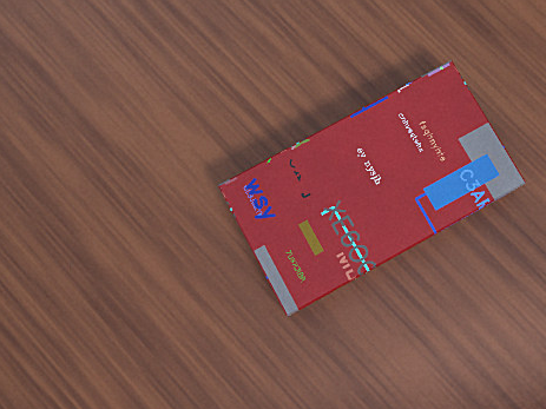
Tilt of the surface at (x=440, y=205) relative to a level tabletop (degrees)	0
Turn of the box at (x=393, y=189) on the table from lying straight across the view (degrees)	28
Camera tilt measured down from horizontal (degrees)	81
